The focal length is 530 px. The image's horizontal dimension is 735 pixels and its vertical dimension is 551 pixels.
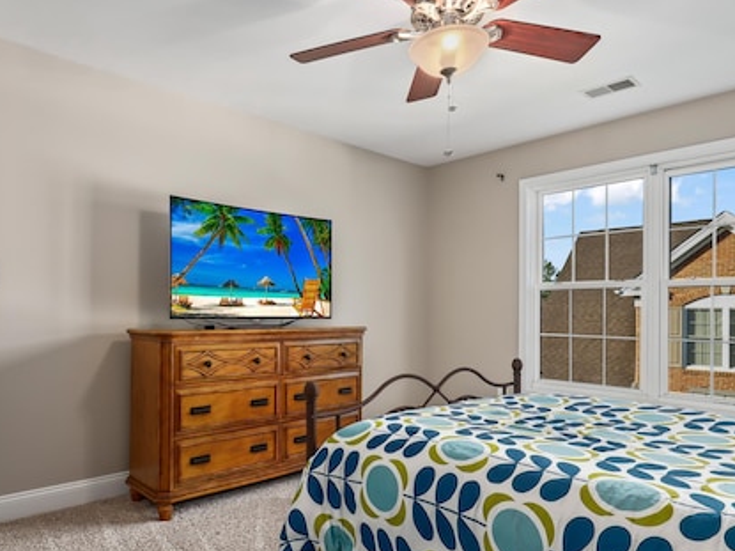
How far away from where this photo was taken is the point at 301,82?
3.12m

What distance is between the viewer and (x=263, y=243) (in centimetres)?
331

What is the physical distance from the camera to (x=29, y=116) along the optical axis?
8.46 feet

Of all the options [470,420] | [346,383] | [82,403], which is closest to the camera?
[470,420]

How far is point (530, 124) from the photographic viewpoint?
4.00 meters

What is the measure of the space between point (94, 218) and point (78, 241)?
159 mm

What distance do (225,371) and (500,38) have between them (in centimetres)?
204

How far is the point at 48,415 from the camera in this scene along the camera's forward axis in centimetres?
257

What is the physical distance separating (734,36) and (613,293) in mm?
1785

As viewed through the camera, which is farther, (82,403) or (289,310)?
(289,310)

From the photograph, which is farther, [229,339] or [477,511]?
[229,339]

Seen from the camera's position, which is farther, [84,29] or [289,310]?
[289,310]

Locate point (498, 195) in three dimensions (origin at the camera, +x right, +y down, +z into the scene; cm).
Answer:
(105, -65, 455)

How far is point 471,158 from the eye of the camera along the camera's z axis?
15.6ft

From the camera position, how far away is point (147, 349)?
2689 millimetres

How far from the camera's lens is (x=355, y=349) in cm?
356

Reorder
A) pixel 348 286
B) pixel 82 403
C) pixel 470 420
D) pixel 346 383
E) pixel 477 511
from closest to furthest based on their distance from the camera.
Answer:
pixel 477 511 → pixel 470 420 → pixel 82 403 → pixel 346 383 → pixel 348 286

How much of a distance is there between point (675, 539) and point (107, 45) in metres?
2.99

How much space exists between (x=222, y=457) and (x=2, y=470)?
1.10m

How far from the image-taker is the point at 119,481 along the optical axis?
111 inches

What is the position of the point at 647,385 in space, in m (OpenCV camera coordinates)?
(1.87, 0.76, 3.83)

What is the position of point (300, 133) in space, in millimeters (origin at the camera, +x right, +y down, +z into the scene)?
(-520, -1051, 3935)

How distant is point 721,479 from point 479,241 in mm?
3263
